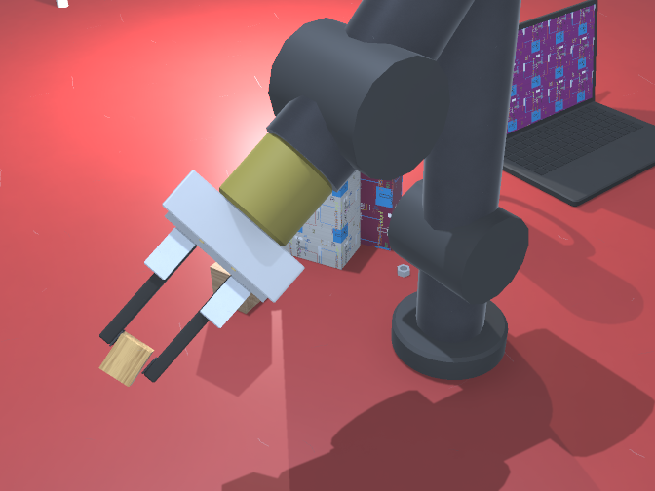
**Question:** As seen in the photo, which lies farther from the camera: the point at (401,84) or the laptop near (567,115)?
**Answer:** the laptop near (567,115)

**Question:** Which of these two is further from the camera: the point at (617,135), the block near (126,358)?
**Answer:** the point at (617,135)

**Question:** Are the camera and the point at (510,206) separated by more than 2 meters? (Y/N)
**Answer:** N

**Question:** Find the depth of the point at (581,38).
**Answer:** roughly 1.369 meters

